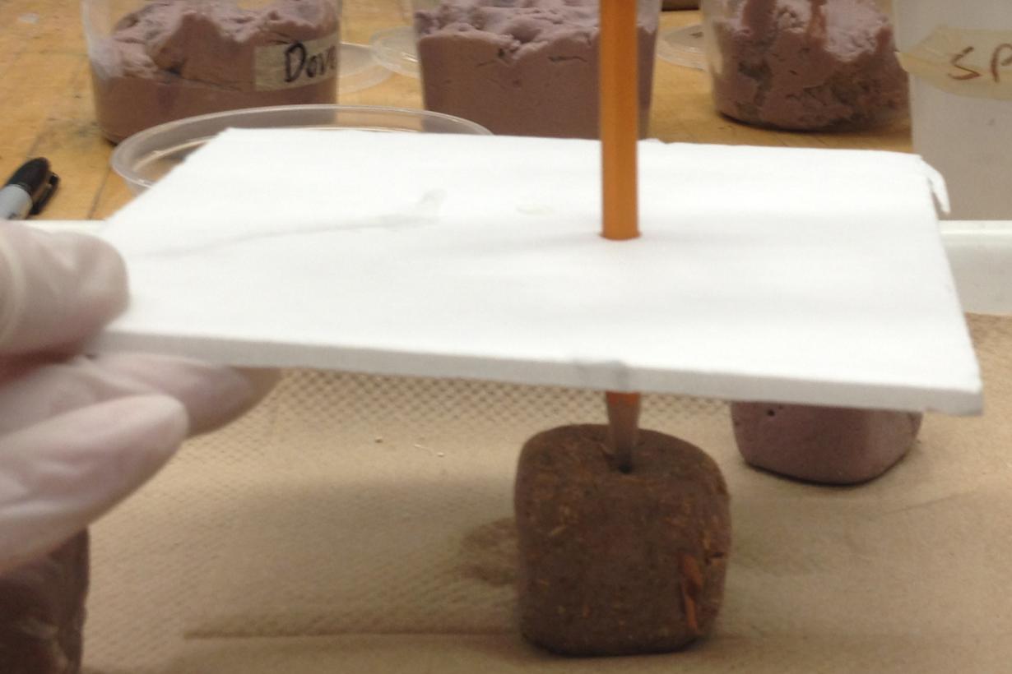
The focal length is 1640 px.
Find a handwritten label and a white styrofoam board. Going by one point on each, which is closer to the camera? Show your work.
Handwritten label: pixel (297, 64), depth ≈ 56.3 cm
White styrofoam board: pixel (550, 277), depth ≈ 35.0 cm
Comparison: 35.0 < 56.3
Answer: white styrofoam board
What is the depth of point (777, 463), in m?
0.449
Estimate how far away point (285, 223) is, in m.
0.372
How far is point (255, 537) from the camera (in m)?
0.428
